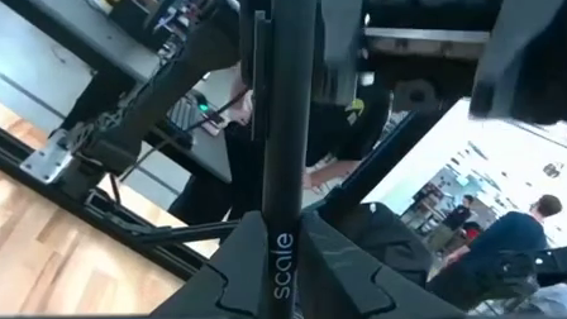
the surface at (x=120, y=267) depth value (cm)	59.6
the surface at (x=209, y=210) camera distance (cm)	109.4
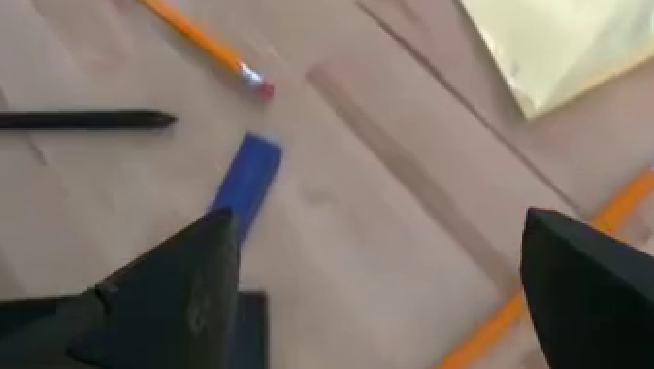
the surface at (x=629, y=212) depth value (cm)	25.1
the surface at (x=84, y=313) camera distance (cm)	7.0
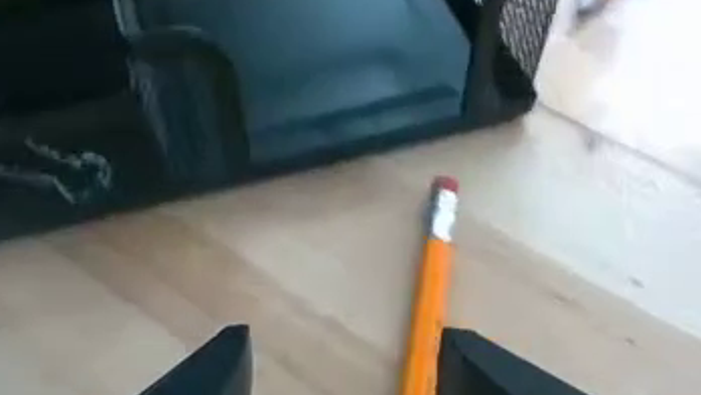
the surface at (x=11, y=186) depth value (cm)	16.3
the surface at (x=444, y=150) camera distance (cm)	18.5
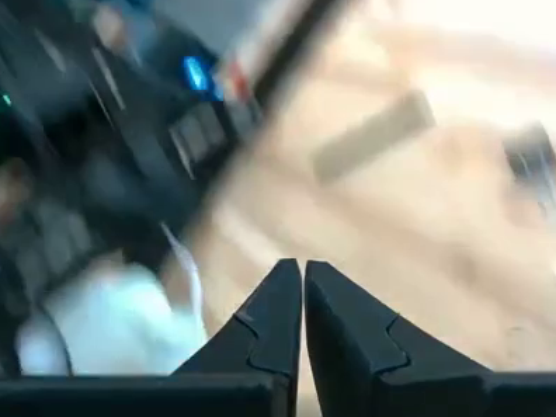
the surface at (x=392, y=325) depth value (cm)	7.4
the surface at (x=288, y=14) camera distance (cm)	69.7
